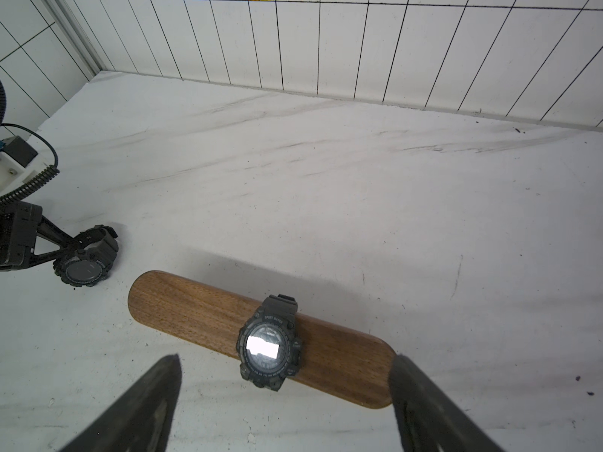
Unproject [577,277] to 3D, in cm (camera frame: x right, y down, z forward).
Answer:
(31.8, 5.6, 31.7)

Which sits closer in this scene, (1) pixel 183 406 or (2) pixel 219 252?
(1) pixel 183 406

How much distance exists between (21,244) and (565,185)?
2.242 ft

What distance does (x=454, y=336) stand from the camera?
288mm

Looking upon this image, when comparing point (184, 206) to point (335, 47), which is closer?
point (184, 206)

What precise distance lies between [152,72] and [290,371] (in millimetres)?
718

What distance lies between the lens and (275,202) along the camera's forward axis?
1.260ft

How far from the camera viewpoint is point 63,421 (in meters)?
0.255

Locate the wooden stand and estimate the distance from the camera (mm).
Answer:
(187, 309), 230 mm

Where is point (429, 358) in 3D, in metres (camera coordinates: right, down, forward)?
(0.134, 0.131, 0.279)

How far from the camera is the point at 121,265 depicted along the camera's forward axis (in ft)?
1.123

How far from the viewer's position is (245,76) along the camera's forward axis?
1.793ft

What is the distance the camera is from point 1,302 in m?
0.320

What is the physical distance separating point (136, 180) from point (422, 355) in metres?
0.483

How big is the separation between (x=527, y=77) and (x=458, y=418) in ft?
1.781

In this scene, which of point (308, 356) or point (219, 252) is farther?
point (219, 252)

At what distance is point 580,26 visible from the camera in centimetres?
36.6

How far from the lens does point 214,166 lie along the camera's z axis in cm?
42.8
